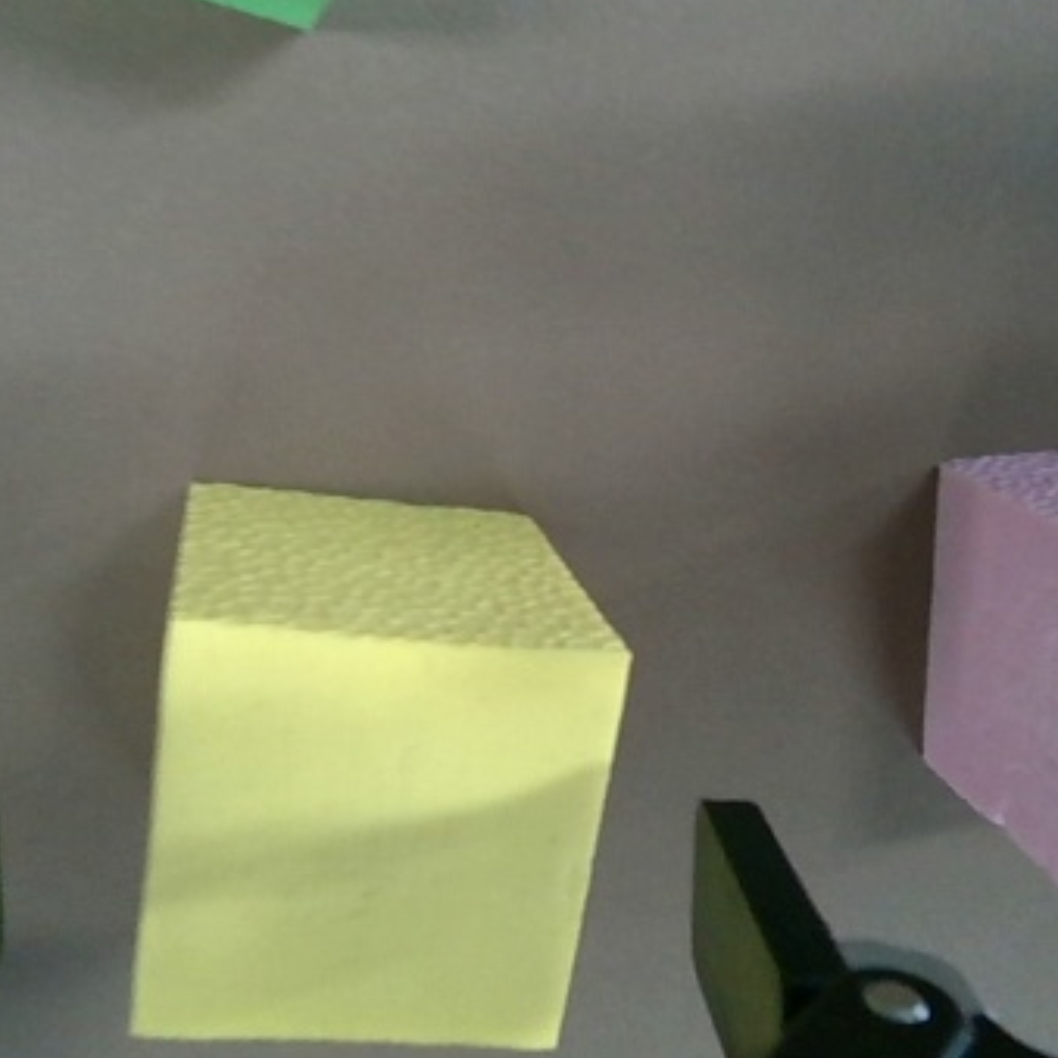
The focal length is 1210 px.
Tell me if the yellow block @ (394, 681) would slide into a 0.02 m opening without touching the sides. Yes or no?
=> no
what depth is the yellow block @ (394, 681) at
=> roughly 0.151 m
